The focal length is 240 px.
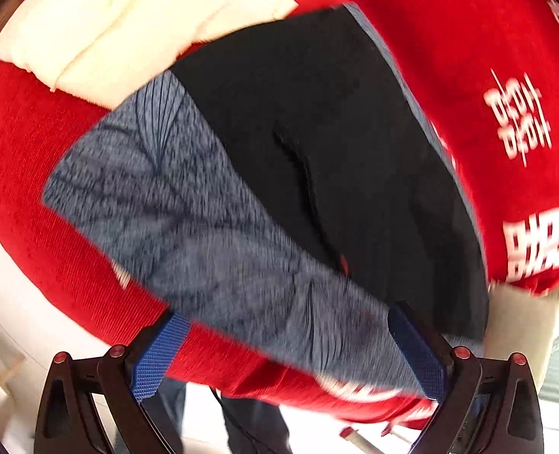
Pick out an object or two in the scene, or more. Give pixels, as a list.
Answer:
- red blanket (49,209)
- pants (195,202)
- cream quilt (114,30)

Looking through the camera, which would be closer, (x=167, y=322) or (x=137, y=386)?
(x=137, y=386)

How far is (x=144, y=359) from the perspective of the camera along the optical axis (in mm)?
62

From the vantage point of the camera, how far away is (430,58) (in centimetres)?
23.0

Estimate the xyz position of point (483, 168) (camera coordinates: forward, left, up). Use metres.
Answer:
(0.311, -0.381, 0.113)

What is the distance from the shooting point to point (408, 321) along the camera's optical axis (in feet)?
0.267

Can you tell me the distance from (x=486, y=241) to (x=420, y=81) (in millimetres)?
344

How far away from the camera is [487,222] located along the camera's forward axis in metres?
0.352

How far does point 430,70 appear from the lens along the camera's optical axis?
24.5 cm

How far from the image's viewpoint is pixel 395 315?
9.3cm

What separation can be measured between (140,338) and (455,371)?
11.2cm

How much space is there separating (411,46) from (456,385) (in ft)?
1.295

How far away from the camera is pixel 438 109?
289mm

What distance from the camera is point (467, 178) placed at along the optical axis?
0.346 m

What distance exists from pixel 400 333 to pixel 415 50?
0.374 m

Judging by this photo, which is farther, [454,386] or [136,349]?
[136,349]

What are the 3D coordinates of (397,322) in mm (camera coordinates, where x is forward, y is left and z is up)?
(91, -53, -43)
